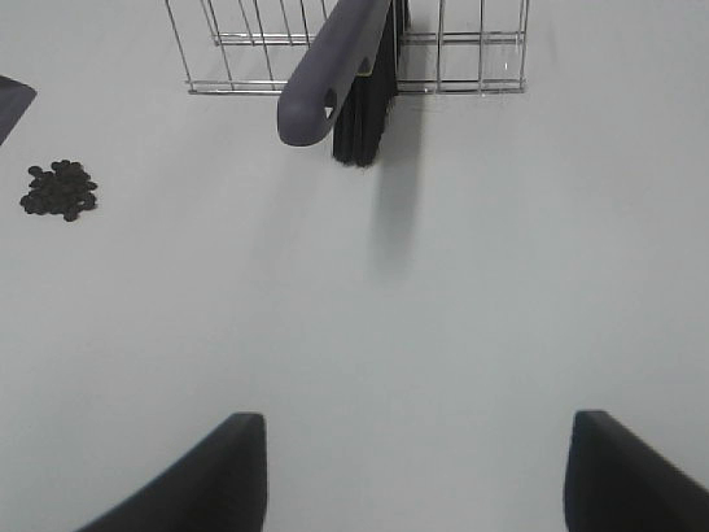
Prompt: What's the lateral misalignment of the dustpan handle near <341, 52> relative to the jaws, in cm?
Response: 3.6 cm left

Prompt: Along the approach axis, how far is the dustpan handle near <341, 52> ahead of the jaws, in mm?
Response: 296 mm

